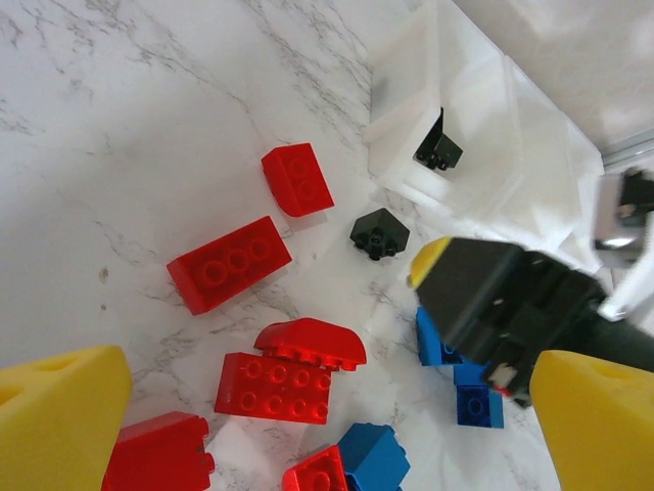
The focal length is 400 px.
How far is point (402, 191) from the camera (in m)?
0.33
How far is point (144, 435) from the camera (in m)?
0.17
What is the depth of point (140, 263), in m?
0.21
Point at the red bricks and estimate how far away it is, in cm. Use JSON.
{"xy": [230, 264], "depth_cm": 22.1}
